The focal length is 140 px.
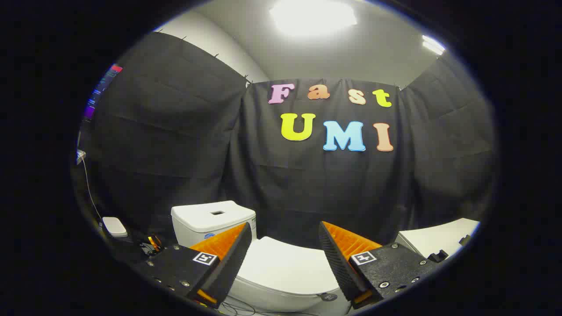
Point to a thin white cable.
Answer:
(88,188)

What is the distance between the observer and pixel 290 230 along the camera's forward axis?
1124 millimetres

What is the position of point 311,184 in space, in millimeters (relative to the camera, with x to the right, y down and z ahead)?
(196, 192, 1142)

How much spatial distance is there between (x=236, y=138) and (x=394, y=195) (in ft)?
5.184

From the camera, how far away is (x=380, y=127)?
105.8 cm

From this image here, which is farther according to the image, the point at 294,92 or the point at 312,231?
the point at 294,92

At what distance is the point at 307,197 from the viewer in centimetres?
113.3

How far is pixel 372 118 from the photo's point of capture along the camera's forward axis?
3.589 ft

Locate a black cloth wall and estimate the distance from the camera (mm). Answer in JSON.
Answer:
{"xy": [176, 145], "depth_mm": 860}

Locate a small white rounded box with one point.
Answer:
(114, 226)

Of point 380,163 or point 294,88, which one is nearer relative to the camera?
point 380,163

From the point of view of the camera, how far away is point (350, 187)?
1059mm

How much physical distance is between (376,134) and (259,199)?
1229mm

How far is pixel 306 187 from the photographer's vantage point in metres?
1.148

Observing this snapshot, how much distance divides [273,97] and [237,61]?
1.260 meters

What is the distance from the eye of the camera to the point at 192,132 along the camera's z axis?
0.990m

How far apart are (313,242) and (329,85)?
1778 millimetres

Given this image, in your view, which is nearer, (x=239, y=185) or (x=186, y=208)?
(x=186, y=208)

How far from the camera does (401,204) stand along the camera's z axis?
90.3 centimetres

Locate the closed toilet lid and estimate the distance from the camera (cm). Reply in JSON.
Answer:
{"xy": [287, 267], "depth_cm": 41.2}

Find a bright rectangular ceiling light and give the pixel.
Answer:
[312,18]

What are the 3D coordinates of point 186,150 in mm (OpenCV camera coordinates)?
(-805, -125, 948)
